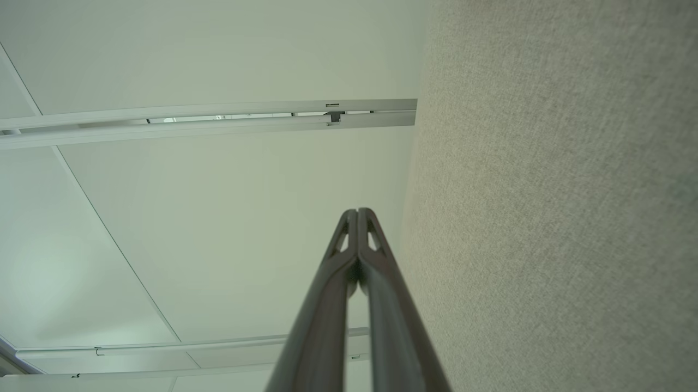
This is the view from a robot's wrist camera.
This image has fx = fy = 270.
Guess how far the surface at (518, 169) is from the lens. 174 mm
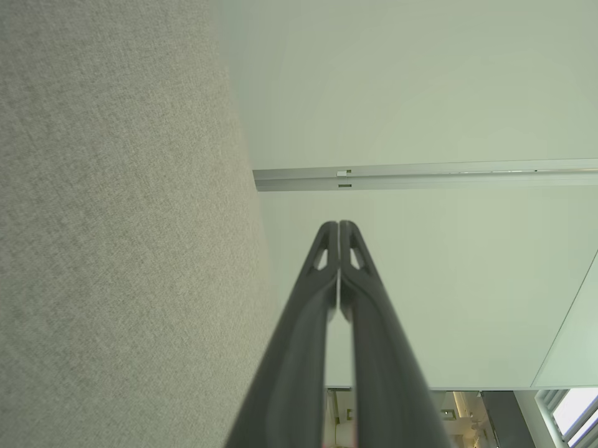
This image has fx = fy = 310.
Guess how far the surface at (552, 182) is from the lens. 613 mm
